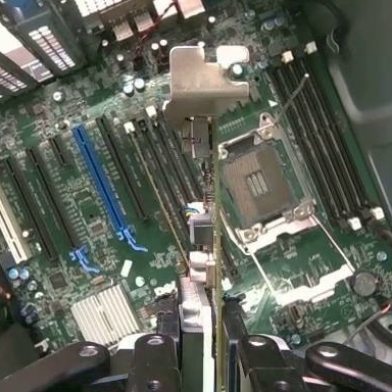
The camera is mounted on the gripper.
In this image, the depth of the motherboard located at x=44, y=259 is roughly 323 mm.
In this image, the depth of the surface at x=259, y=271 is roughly 305 mm.
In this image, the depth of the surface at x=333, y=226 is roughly 342 mm.
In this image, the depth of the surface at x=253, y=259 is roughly 310 mm.
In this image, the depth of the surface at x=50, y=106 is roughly 319 mm.
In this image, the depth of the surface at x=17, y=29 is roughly 217 mm.
